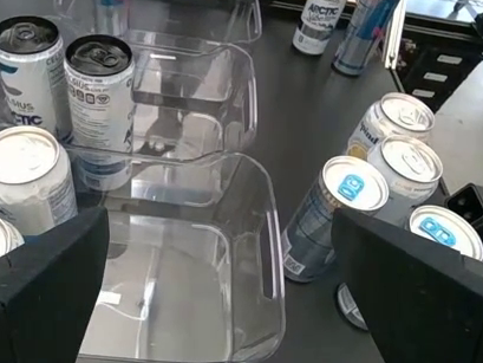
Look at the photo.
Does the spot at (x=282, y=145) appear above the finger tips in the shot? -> yes
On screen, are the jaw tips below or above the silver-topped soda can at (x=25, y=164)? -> below
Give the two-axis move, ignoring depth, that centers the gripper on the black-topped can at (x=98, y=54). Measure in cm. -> left: 8.6, up: 2.9
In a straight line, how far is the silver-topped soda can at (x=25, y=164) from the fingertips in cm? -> 21.0
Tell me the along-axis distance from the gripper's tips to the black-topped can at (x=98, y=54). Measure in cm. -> 21.9
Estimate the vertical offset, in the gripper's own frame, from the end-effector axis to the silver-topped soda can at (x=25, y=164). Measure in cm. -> down: 4.2
